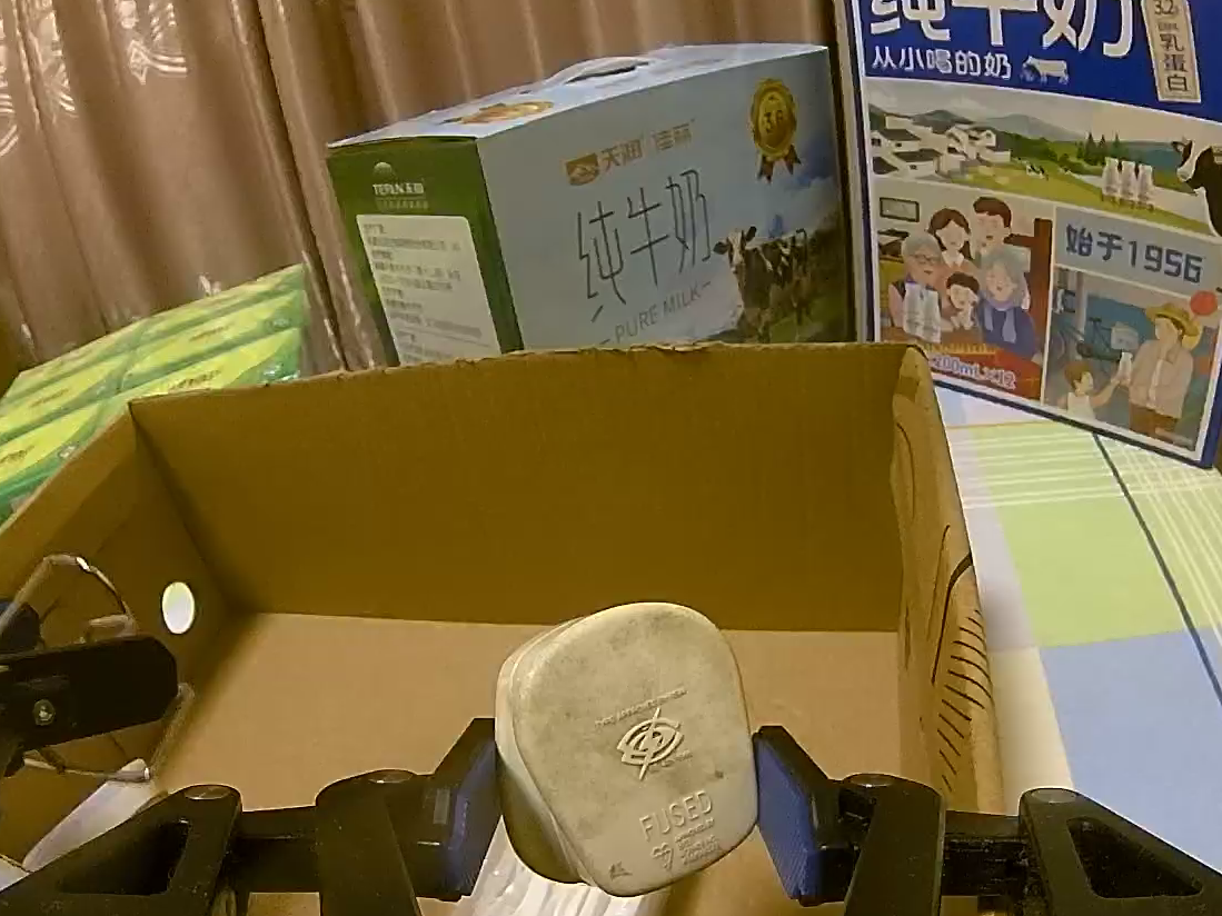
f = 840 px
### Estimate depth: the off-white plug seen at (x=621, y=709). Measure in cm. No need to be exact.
13 cm.

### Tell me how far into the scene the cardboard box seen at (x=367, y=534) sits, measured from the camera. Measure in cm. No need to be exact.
34 cm.

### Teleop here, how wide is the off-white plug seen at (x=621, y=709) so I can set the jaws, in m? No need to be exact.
0.04 m.

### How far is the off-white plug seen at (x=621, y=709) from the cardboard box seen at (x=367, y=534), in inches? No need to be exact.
10 in.

